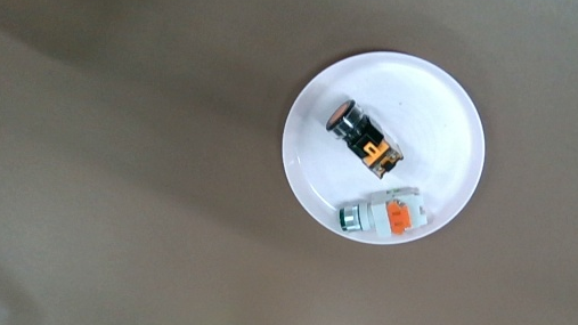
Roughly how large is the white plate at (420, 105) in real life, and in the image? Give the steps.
Actual span ≈ 18.3 cm
Opposite edges: (283, 147), (483, 147)
Apparent span = 483 − 283 = 200 px
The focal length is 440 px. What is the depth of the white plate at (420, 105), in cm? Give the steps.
Distance = focal length × actual span / apparent span = 440 × 18.3 / 200 = 40.3 cm
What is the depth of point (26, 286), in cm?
58.1
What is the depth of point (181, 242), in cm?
50.7
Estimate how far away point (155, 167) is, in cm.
46.3
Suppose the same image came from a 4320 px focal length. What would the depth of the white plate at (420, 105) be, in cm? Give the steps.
Distance = focal length × actual span / apparent span = 4320 × 18.3 / 200 = 395.3 cm
